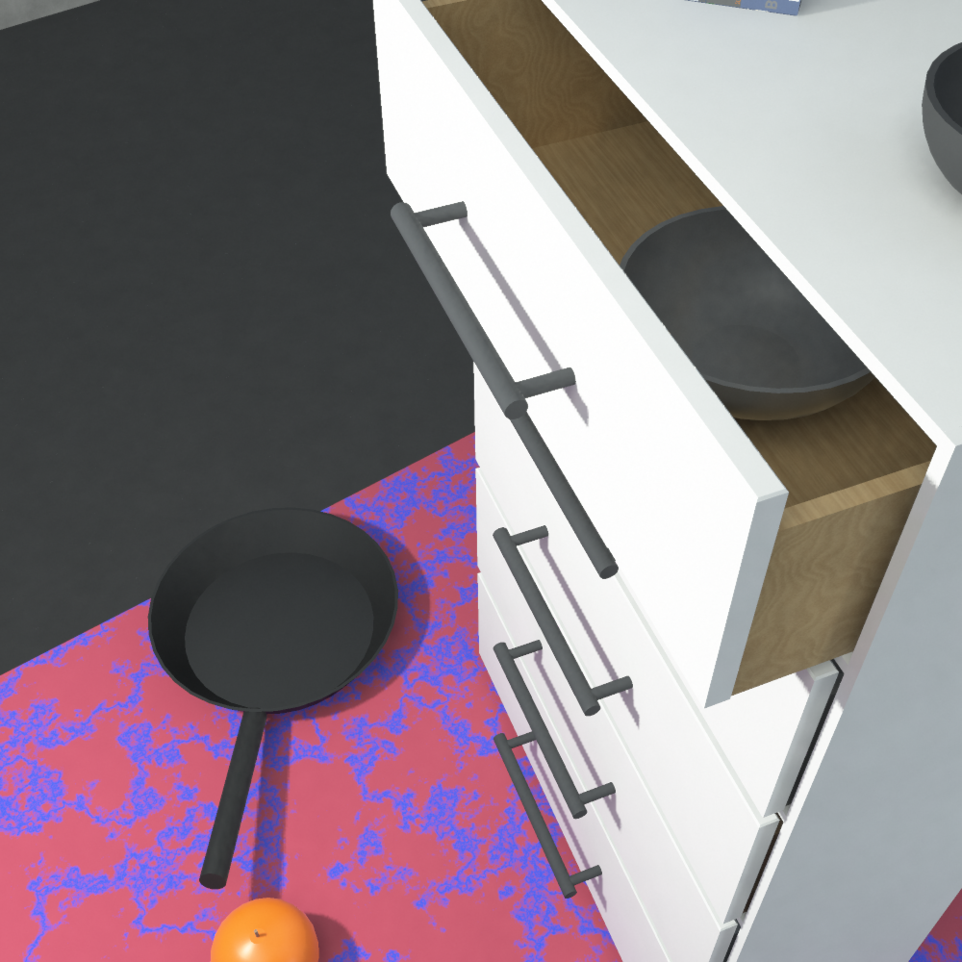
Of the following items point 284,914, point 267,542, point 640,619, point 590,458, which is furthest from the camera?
point 267,542

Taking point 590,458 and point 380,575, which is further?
point 380,575

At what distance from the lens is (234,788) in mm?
1005

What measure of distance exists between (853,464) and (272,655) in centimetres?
72.8

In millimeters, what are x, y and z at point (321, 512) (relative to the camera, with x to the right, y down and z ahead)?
(-163, 32, 1224)

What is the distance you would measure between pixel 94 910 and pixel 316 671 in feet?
0.93

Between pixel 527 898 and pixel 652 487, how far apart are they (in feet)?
2.11

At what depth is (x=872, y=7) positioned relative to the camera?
1.880 ft

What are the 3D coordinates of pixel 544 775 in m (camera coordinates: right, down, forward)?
(0.055, 0.256, 1.038)

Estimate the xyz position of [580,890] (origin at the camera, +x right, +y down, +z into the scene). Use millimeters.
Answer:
(84, 345, 1006)

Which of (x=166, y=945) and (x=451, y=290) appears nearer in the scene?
(x=451, y=290)

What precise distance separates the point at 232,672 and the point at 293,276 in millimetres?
1550

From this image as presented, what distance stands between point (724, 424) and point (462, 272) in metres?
0.26

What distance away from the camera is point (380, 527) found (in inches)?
49.93

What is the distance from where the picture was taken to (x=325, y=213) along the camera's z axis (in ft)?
8.87

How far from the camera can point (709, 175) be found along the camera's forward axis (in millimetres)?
485

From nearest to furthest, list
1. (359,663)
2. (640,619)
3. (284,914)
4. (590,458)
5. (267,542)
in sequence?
(590,458) < (640,619) < (284,914) < (359,663) < (267,542)

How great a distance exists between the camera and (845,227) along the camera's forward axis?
1.508 ft

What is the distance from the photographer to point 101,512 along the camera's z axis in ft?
6.97

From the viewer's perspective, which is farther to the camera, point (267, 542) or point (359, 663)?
point (267, 542)

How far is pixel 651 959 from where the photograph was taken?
2.863 feet

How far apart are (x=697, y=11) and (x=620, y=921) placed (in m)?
0.67

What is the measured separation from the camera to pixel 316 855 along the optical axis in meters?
1.03
